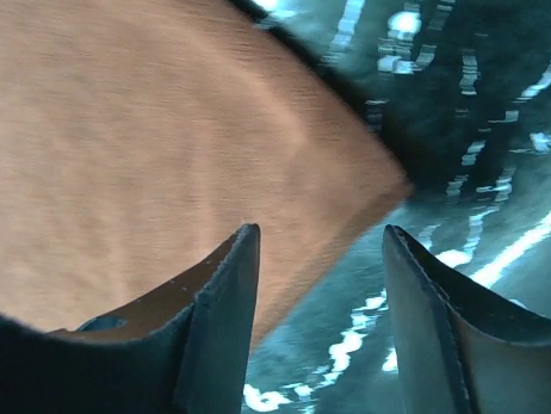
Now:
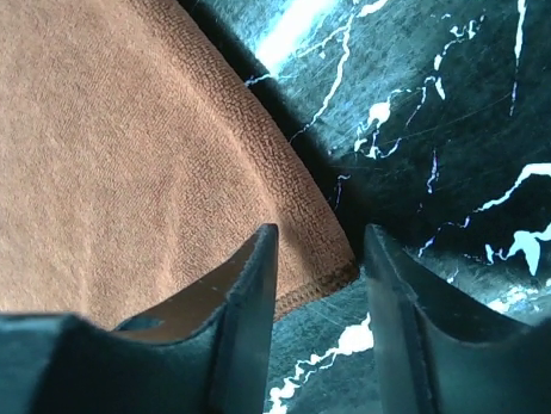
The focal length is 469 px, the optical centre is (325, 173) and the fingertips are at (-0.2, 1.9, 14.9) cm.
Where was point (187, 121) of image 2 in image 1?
[201, 81]
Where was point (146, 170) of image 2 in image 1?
[164, 145]
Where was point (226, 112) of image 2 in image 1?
[241, 58]
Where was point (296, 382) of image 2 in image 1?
[361, 331]
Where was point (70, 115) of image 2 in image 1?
[73, 109]
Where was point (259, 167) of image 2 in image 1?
[290, 106]
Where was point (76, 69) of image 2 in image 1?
[72, 59]
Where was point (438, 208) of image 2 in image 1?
[479, 108]
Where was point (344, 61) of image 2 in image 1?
out of view
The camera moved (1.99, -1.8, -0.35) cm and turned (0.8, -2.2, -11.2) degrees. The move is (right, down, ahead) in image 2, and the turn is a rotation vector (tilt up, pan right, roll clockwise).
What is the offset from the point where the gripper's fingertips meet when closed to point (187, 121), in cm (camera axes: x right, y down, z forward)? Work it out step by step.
Same point in image 1: (201, 81)
Lens distortion: small
Corrected for the turn = (201, 81) rotated by (-0.8, 2.2, 11.2) degrees = (240, 68)
Shift in x = 240 - 187 = 53 px
Pixels from centre = 240 - 325 = -85 px
Depth = (focal length × move right - pixels from centre × move ahead) / shift = (469 × 1.99 - (-85) × (-0.35)) / 53 = (933.31 - 29.75) / 53 = 903.56 / 53 = 17.0 cm
Right of the camera = (x - centre x) × depth / focal length = (187 - 325) × 17.0 / 469 = -5.0 cm
Down from the camera = (y - centre y) × depth / focal length = (121 - 173) × 17.0 / 469 = -1.9 cm
Offset = (right, down, depth) - fingertips = (-5.0, -1.9, 17.0) - (-0.2, 1.9, 14.9) = (-4.8, -3.8, 2.1) cm
Is that point where the fingertips would close? no
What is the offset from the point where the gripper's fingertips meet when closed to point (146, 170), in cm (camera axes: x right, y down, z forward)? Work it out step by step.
Same point in image 1: (164, 145)
Lens distortion: small
Corrected for the turn = (164, 145) rotated by (-0.8, 2.2, 11.2) degrees = (192, 123)
Shift in y = 123 - 170 = -47 px
Pixels from centre = 123 - 173 = -50 px
Depth = (focal length × move down - pixels from centre × move ahead) / shift = (469 × (-1.8) - (-50) × (-0.35)) / (-47) = (-844.2 - 17.5) / (-47) = -861.7 / (-47) = 18.3 cm
Right of the camera = (x - centre x) × depth / focal length = (146 - 325) × 18.3 / 469 = -7.0 cm
Down from the camera = (y - centre y) × depth / focal length = (170 - 173) × 18.3 / 469 = -0.1 cm
Offset = (right, down, depth) - fingertips = (-7.0, -0.1, 18.3) - (-0.2, 1.9, 14.9) = (-6.8, -2.0, 3.4) cm
Is that point where the fingertips would close? no
